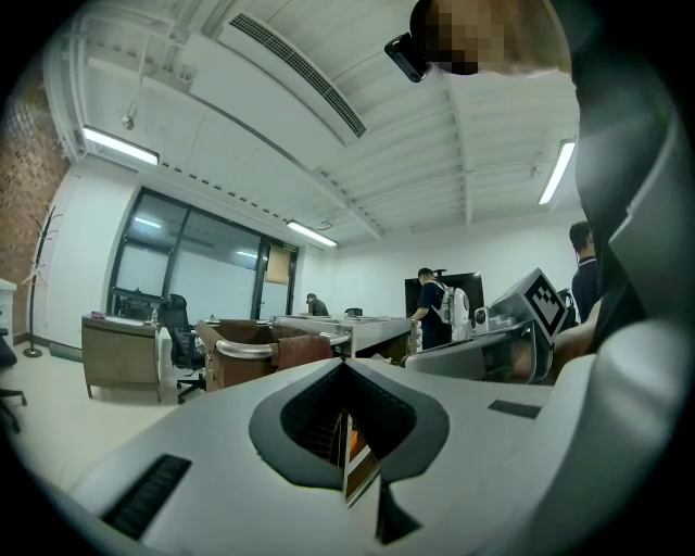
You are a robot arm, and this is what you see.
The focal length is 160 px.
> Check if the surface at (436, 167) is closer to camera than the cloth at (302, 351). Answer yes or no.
No.
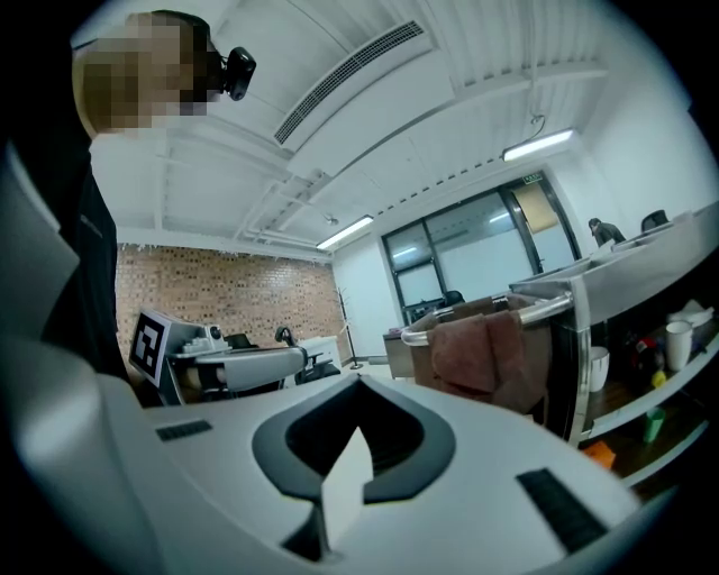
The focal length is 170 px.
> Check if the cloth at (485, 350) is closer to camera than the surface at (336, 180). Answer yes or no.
Yes.
